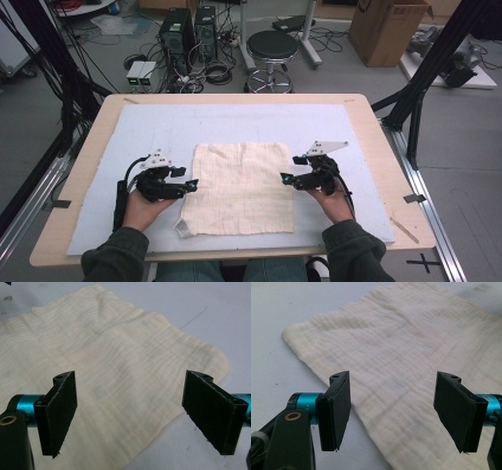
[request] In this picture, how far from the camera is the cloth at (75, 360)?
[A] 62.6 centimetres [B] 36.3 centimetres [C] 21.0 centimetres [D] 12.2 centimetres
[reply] [C] 21.0 centimetres
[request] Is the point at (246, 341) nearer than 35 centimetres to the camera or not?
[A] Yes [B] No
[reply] [A] Yes
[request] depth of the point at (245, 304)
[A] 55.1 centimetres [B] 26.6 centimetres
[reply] [B] 26.6 centimetres
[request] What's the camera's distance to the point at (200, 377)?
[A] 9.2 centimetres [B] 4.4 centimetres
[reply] [A] 9.2 centimetres
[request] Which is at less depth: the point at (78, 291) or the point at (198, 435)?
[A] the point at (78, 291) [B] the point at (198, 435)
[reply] [B] the point at (198, 435)
